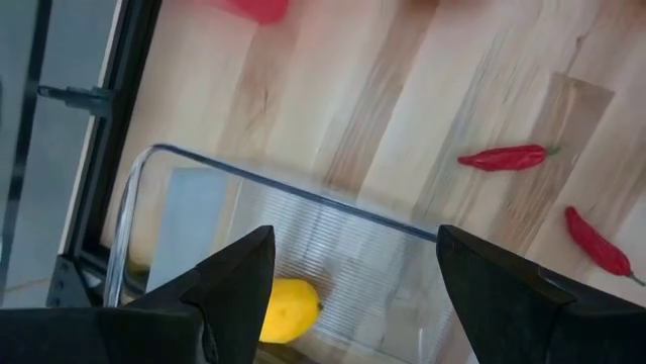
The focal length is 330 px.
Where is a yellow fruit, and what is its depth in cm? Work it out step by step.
Pixel: (288, 309)
Edges: (285, 343), (300, 279)
Apparent size = √((300 − 285)² + (343 − 279)²) = 66 px
Actual size ≈ 4.8 cm
Depth = focal length × actual size ÷ apparent size = 330 × 4.8 ÷ 66 = 24.0 cm
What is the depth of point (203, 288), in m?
0.07
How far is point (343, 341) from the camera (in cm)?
28.0
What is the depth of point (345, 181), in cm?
26.5
